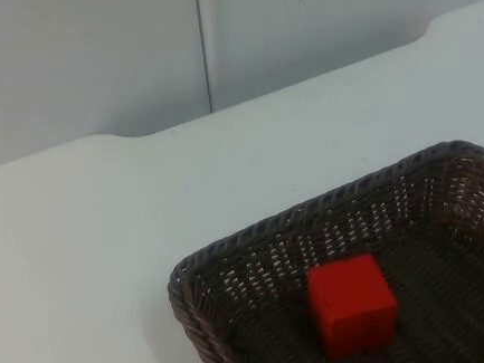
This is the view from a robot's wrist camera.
**Question:** Check whether the width of the red cube @ (353, 303) is under 0.035 m. Answer in JSON.
**Answer:** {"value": false}

**Question:** From the camera, how far is the red cube @ (353, 303), in meters? Answer in JSON.
**Answer:** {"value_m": 0.472}

